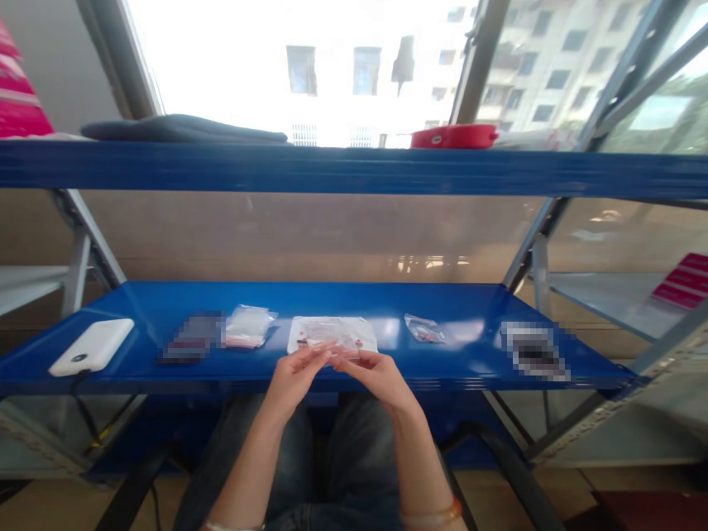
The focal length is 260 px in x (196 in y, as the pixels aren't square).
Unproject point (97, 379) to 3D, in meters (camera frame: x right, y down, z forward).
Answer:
(-0.419, 0.247, 0.392)

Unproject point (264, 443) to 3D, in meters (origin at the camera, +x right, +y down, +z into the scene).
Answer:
(-0.098, 0.258, 0.273)

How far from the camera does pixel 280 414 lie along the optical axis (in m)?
0.292

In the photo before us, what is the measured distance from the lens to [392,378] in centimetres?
33.2

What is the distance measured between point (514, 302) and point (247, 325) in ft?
2.500

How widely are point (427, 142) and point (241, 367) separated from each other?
1.808ft

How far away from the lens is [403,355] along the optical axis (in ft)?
3.317

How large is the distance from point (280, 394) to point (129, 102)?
97.2 cm

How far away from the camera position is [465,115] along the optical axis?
75.8 cm

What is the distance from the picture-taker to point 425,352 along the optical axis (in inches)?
39.83

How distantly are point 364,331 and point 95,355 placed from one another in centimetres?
47.7

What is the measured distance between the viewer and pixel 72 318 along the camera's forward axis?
56.0 cm

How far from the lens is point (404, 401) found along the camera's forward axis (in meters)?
0.310

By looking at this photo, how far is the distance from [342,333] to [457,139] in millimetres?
456

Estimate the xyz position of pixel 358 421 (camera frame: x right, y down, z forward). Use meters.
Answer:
(0.007, 0.391, 0.488)

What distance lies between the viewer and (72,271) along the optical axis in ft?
1.896

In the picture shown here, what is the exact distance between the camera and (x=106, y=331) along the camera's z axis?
0.461 metres
